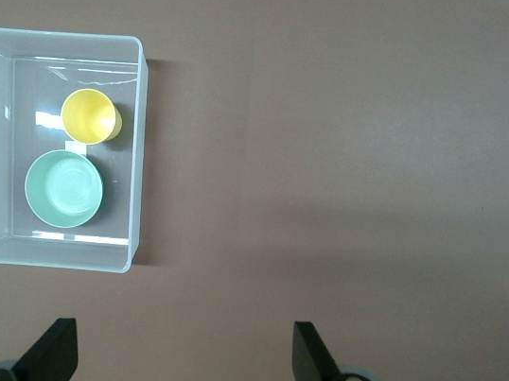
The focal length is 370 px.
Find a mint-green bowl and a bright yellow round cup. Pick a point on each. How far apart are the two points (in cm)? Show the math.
Mint-green bowl: at (64, 185), depth ≈ 60.3 cm
Bright yellow round cup: at (91, 118), depth ≈ 58.3 cm
Offset across the image ≈ 11.7 cm
Depth offset = 60.3 - 58.3 = 2.0 cm
Total distance = sqrt(offset across the image^2 + depth offset^2) = sqrt(11.7^2 + 2.0^2) = 11.9 cm
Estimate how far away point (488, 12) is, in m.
0.567
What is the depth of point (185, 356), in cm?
63.5
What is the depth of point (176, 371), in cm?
63.8
